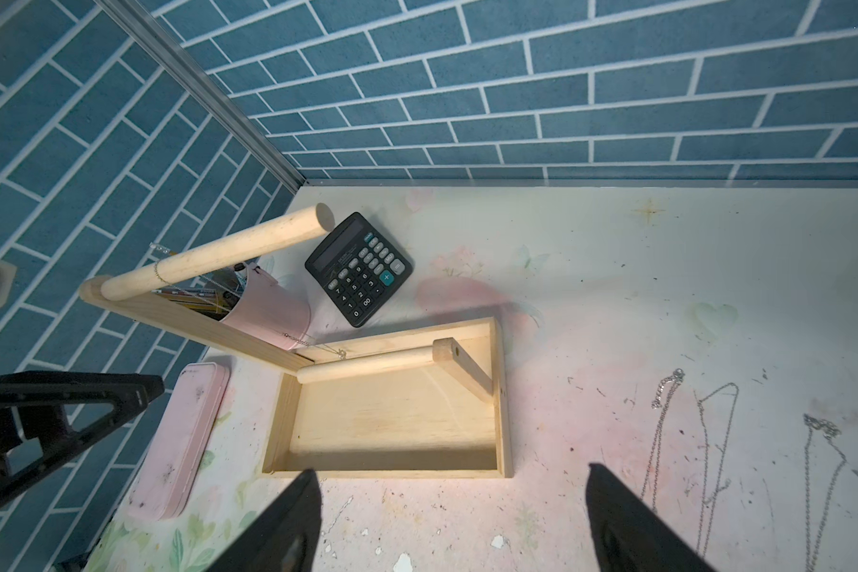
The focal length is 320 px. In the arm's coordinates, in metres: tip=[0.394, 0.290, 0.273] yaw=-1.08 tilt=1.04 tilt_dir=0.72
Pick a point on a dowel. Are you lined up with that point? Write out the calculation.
Dowel: at (295, 227)
Going straight down, the gripper lands at: (545, 494)
Gap right in the picture ≈ -0.104 m
Gap up in the picture ≈ 0.130 m
Picture right, in the arm's axes = (cos(yaw), sin(yaw)) = (cos(-1.08), sin(-1.08)) = (0.471, -0.882)
Picture up, in the arm's axes = (-sin(yaw), cos(yaw)) = (0.882, 0.471)
Move = gap right × picture right + gap up × picture up = -0.104 × (0.471, -0.882) + 0.130 × (0.882, 0.471) = (0.066, 0.153) m
Goal = tip + move = (0.394, 0.290) + (0.066, 0.153) = (0.460, 0.443) m
Length of the move = √(0.066² + 0.153²) = 0.167 m
Lined up (within 0.02 m)? 0.167 ≥ 0.02, so no
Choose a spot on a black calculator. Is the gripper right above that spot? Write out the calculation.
Black calculator: at (359, 267)
Going straight down, the gripper lands at: (545, 494)
Gap right in the picture ≈ -0.229 m
Gap up in the picture ≈ 0.280 m
Picture right, in the arm's axes = (cos(yaw), sin(yaw)) = (cos(-1.08), sin(-1.08)) = (0.471, -0.882)
Picture up, in the arm's axes = (-sin(yaw), cos(yaw)) = (0.882, 0.471)
Move = gap right × picture right + gap up × picture up = -0.229 × (0.471, -0.882) + 0.280 × (0.882, 0.471) = (0.139, 0.334) m
Goal = tip + move = (0.394, 0.290) + (0.139, 0.334) = (0.533, 0.624) m
Length of the move = √(0.139² + 0.334²) = 0.362 m
Lined up (within 0.02 m)? 0.362 ≥ 0.02, so no
